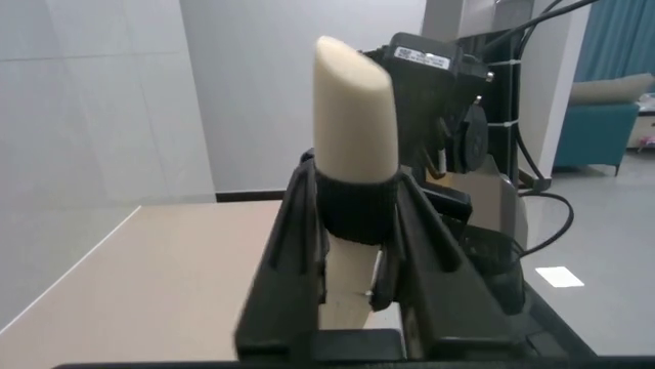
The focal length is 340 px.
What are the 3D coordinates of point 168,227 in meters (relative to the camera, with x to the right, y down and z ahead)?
(-0.383, 0.092, 0.812)

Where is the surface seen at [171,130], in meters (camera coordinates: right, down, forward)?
(-0.533, -0.203, 1.154)

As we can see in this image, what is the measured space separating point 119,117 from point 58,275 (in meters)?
0.401

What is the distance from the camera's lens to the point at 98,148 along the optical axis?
2.478 ft

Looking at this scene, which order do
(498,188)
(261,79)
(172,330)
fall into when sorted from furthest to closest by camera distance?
1. (261,79)
2. (172,330)
3. (498,188)

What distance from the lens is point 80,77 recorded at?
0.695m

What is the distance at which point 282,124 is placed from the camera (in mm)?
2077

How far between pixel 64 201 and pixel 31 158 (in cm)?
10.9

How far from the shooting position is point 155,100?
3.362 ft

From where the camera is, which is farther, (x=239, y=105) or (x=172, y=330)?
(x=239, y=105)

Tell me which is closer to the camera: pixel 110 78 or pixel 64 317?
pixel 64 317

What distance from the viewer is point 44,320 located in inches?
21.14

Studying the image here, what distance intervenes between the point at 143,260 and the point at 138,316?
6.65 inches

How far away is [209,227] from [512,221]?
25.68 inches

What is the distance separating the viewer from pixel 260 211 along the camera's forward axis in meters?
0.881

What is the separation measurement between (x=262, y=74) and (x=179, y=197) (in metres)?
1.003

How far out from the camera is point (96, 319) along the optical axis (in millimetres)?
538

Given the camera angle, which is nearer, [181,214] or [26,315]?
[26,315]

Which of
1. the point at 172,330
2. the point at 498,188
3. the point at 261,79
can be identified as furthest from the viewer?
the point at 261,79

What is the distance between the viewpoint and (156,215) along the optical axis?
33.92 inches

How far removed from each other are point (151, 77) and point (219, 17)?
912 millimetres

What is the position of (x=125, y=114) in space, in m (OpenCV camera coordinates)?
(-0.520, -0.195, 0.862)

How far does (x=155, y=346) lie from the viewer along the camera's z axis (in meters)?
0.483
